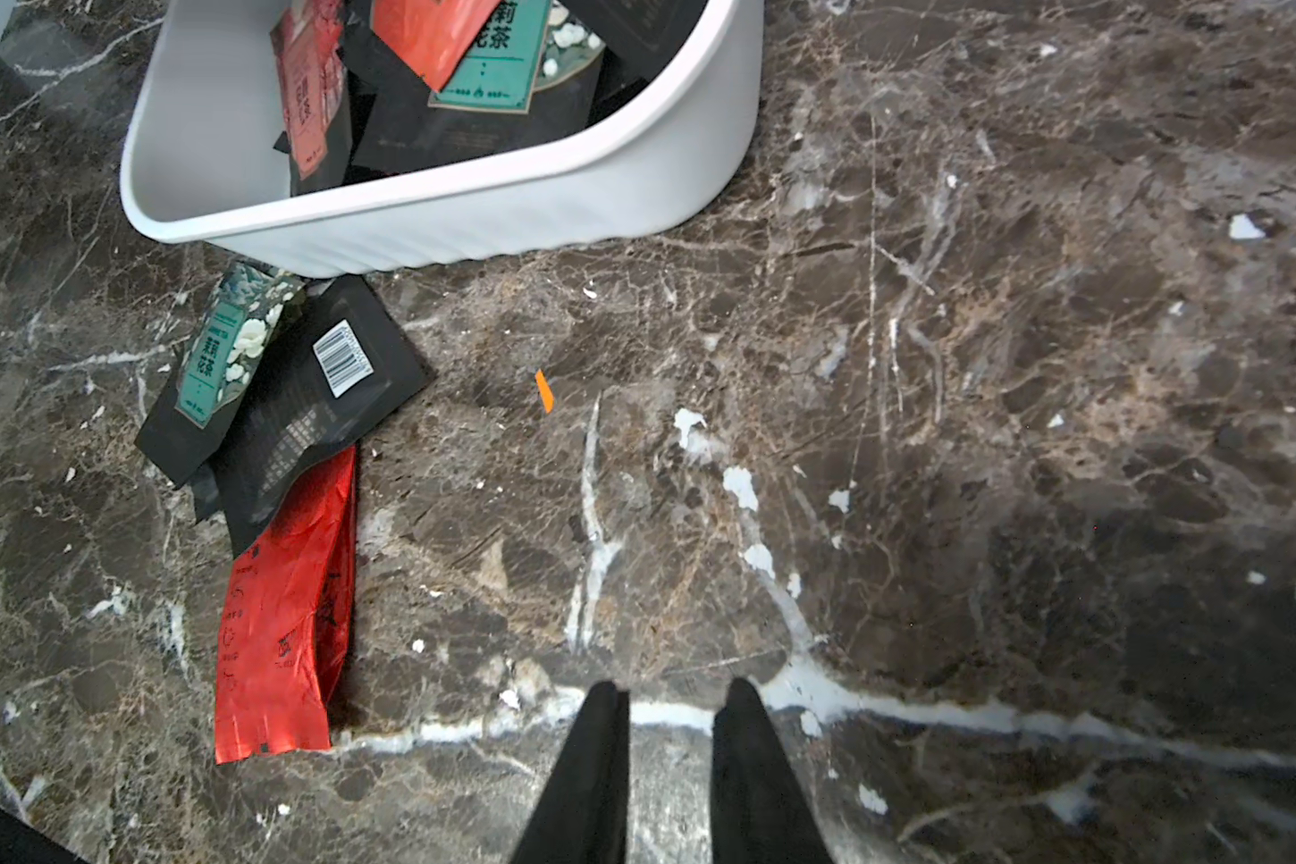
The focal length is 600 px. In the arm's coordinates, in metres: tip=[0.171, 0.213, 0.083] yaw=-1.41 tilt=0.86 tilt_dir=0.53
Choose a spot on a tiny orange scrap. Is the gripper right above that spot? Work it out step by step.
Tiny orange scrap: pixel (543, 393)
Spot straight below the gripper: (663, 700)
Gap right in the image ≈ -0.075 m
Gap up in the image ≈ 0.073 m
Image right, in the arm's axes = (cos(yaw), sin(yaw)) = (cos(-1.41), sin(-1.41)) = (0.160, -0.987)
Image up, in the arm's axes = (-sin(yaw), cos(yaw)) = (0.987, 0.160)
Move = gap right × image right + gap up × image up = -0.075 × (0.160, -0.987) + 0.073 × (0.987, 0.160) = (0.060, 0.086) m
Goal = tip + move = (0.171, 0.213) + (0.060, 0.086) = (0.231, 0.299) m
Distance to move = √(0.060² + 0.086²) = 0.105 m
Lined up (within 0.02 m)? 0.105 ≥ 0.02, so no
